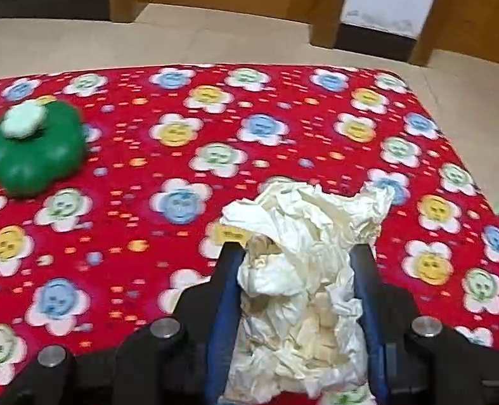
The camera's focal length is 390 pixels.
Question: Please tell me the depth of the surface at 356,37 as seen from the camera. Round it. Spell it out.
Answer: one hundred forty-eight centimetres

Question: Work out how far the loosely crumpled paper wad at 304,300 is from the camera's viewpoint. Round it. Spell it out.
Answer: ten centimetres

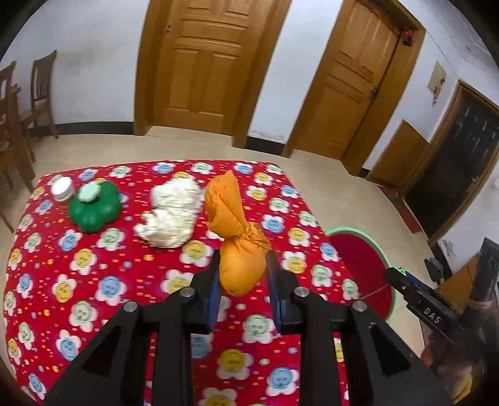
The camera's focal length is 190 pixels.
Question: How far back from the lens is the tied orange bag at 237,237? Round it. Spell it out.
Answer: eleven centimetres

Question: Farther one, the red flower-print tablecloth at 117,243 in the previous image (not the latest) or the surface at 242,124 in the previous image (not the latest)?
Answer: the surface at 242,124 in the previous image (not the latest)

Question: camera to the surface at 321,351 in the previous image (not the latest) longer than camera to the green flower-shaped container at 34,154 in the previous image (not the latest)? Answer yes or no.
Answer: no

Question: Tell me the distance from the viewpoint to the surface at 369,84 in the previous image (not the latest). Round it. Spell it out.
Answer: thirty-nine centimetres

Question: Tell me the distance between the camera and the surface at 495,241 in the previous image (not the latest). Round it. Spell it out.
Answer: twenty-seven centimetres

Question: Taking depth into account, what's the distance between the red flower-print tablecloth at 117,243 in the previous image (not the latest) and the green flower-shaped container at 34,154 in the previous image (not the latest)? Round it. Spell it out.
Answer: nine centimetres

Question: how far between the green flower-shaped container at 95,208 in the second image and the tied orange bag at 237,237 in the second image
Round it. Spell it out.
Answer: twenty-three centimetres

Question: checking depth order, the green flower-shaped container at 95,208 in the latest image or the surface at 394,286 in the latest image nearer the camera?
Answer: the surface at 394,286 in the latest image

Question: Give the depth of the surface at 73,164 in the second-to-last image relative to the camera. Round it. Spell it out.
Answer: twenty-seven centimetres

